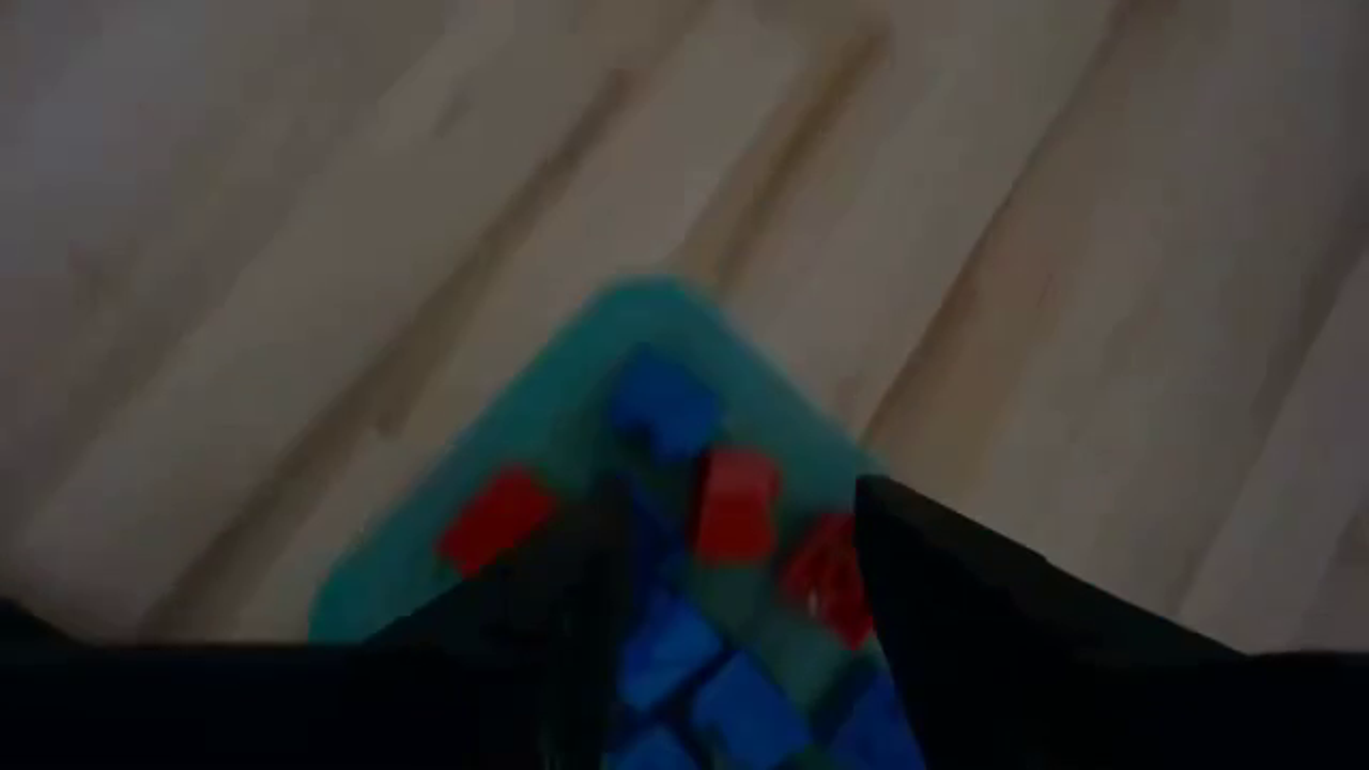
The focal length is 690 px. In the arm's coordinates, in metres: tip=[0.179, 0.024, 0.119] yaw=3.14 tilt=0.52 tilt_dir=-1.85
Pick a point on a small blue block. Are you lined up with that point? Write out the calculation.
Small blue block: at (668, 407)
Spot straight below the gripper: (668, 504)
Gap right in the image ≈ -0.002 m
Gap up in the image ≈ 0.028 m
Image right, in the arm's axes = (cos(yaw), sin(yaw)) = (cos(3.14), sin(3.14)) = (-1.000, 0.002)
Image up, in the arm's axes = (-sin(yaw), cos(yaw)) = (-0.002, -1.000)
Move = gap right × image right + gap up × image up = -0.002 × (-1.000, 0.002) + 0.028 × (-0.002, -1.000) = (0.002, -0.028) m
Target = tip + move = (0.179, 0.024) + (0.002, -0.028) = (0.181, -0.004) m
Distance to move = √(0.002² + (-0.028)²) = 0.028 m
Lined up (within 0.02 m)? 0.028 ≥ 0.02, so no
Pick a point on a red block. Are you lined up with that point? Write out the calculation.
Red block: at (510, 505)
Spot straight below the gripper: (668, 504)
Gap right in the image ≈ -0.047 m
Gap up in the image ≈ 0.000 m
Image right, in the arm's axes = (cos(yaw), sin(yaw)) = (cos(3.14), sin(3.14)) = (-1.000, 0.002)
Image up, in the arm's axes = (-sin(yaw), cos(yaw)) = (-0.002, -1.000)
Move = gap right × image right + gap up × image up = -0.047 × (-1.000, 0.002) + 0.000 × (-0.002, -1.000) = (0.047, 0.000) m
Target = tip + move = (0.179, 0.024) + (0.047, 0.000) = (0.226, 0.024) m
Distance to move = √(0.047² + 0.000²) = 0.047 m
Lined up (within 0.02 m)? 0.047 ≥ 0.02, so no
